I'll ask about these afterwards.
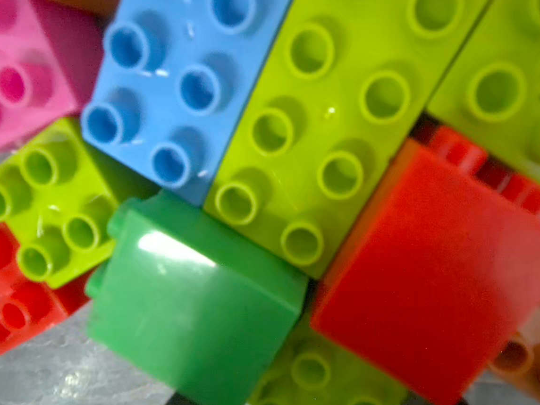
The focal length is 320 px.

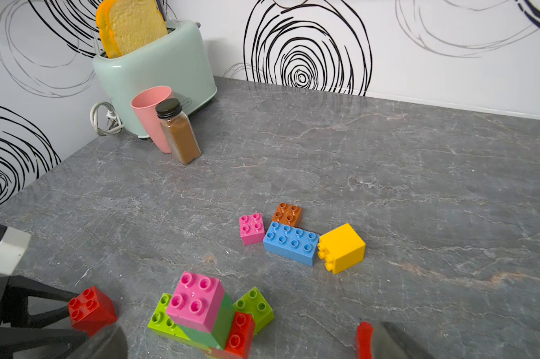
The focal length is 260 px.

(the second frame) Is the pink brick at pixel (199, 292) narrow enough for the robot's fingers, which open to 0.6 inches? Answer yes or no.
No
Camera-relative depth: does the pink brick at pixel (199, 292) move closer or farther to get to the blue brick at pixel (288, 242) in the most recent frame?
Farther
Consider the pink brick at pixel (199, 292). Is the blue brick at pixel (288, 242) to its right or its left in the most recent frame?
Right
